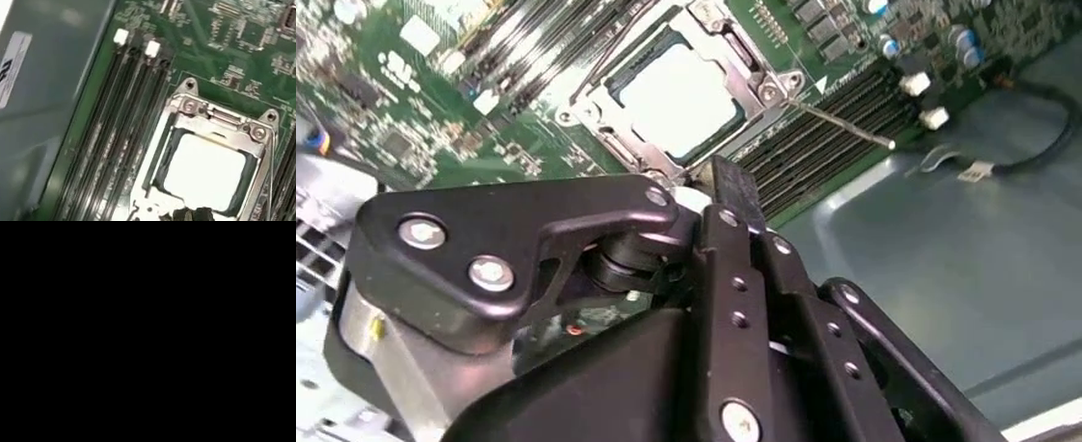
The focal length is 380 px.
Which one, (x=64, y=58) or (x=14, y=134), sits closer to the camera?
(x=14, y=134)

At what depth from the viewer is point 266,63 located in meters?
0.240

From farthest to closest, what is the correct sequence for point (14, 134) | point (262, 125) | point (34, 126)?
point (262, 125), point (34, 126), point (14, 134)

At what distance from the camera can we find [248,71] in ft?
0.791

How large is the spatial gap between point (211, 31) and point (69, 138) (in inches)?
4.52

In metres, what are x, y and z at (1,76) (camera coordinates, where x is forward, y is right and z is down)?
(0.136, -0.051, -0.012)

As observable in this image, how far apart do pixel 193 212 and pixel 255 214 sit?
0.105m

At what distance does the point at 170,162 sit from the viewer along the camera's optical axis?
0.242 m

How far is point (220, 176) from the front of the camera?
23.9 cm

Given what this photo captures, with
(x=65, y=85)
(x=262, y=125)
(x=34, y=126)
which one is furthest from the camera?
(x=262, y=125)

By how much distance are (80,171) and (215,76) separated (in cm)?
10.6

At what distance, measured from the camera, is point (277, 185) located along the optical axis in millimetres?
242

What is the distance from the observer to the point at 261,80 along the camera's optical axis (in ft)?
0.790

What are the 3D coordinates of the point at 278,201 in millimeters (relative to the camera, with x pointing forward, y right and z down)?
(243, 82, 57)

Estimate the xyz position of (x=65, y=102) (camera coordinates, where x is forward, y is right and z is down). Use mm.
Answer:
(230, -49, -5)

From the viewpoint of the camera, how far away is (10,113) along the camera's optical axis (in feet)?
0.521

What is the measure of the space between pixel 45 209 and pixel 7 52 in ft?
0.496

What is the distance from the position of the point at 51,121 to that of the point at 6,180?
42 millimetres

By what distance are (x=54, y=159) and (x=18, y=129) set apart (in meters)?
0.084

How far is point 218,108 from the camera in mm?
239

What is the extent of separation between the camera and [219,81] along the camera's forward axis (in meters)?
0.243

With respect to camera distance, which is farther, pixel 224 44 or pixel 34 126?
pixel 224 44
